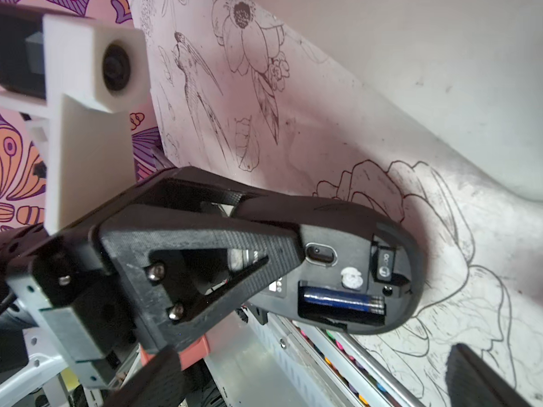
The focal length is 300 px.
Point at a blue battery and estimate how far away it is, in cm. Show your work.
Position in the image: (321, 296)
Endpoints: (302, 293), (385, 306)
Span in the image = sqrt((385 - 302)**2 + (306 - 293)**2) = 84 px
Physical span ~ 3.9 cm
Depth = focal length * physical span / span in the image = 300 * 3.9 / 84 = 13.9 cm
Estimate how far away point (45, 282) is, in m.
0.114
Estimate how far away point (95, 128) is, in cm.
13.6
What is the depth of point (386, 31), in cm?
11.0
